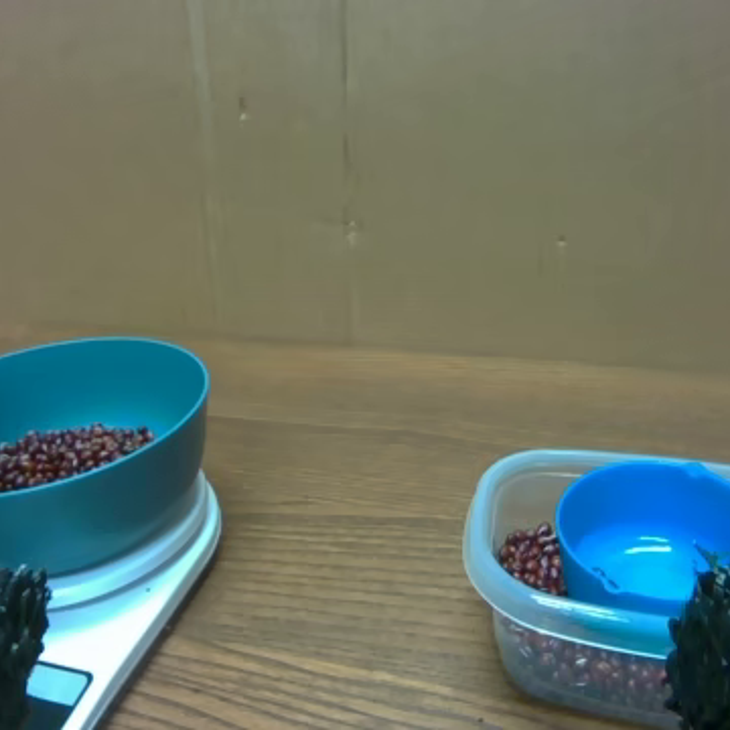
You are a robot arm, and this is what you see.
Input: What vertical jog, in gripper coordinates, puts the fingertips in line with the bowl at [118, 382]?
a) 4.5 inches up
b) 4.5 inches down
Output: b
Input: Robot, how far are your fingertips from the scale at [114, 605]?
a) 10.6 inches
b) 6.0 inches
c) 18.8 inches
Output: a
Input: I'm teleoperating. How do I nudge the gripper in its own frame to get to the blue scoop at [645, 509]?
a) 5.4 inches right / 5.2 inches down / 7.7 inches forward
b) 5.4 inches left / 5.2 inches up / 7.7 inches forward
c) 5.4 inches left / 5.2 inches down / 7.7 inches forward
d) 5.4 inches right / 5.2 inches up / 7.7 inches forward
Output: a
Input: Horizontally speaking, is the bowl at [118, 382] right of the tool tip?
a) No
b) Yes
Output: a
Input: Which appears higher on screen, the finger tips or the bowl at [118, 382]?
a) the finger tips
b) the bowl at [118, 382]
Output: b
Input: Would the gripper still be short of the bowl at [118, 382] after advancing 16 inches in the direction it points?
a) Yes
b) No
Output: b
